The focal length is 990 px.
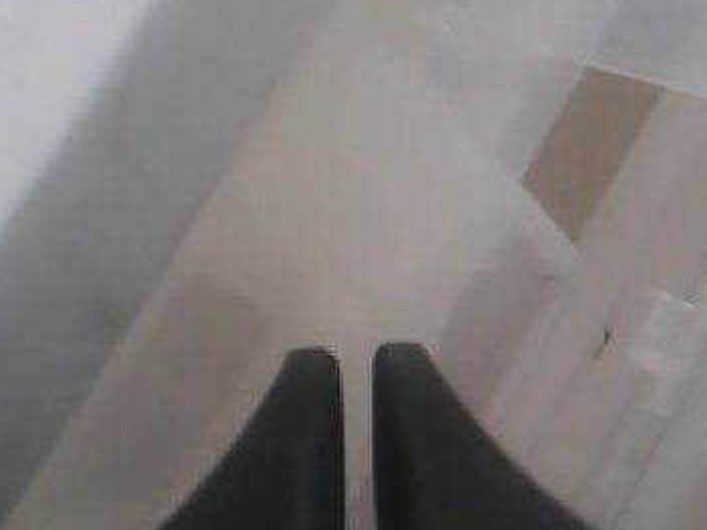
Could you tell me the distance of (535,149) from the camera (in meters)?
0.16

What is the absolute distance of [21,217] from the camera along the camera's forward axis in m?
0.09

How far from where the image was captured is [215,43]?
3.82 inches

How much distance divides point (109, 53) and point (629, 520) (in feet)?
0.57

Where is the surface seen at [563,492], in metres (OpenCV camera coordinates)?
(0.042, 0.045, 0.203)

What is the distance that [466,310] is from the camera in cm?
16.3

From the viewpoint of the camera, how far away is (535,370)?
0.597 ft

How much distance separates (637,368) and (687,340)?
0.039 feet

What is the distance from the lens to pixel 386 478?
0.10 meters

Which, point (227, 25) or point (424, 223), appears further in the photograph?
point (424, 223)

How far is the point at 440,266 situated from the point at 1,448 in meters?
0.08

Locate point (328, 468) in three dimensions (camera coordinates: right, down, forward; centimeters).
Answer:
(-0.2, 1.8, 9.1)

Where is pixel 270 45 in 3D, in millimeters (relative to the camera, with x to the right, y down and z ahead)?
(-9, -23, 102)

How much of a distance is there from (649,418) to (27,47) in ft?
0.52

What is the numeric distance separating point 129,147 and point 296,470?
0.111ft

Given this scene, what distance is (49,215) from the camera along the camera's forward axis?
91mm

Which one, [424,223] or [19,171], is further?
[424,223]

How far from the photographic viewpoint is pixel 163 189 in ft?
0.32

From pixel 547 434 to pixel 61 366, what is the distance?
0.12m

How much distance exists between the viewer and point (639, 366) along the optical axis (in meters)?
0.20
